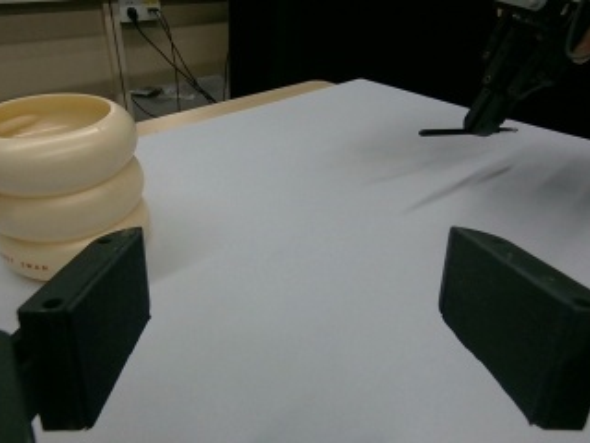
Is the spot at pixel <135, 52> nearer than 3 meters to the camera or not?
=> Yes.
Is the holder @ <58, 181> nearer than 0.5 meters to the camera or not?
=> Yes.
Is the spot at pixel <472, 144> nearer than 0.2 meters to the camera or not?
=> No.
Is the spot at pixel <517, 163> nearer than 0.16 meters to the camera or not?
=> No.
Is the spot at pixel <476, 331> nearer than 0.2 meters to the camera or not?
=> Yes.
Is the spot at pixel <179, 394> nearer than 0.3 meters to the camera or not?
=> Yes.
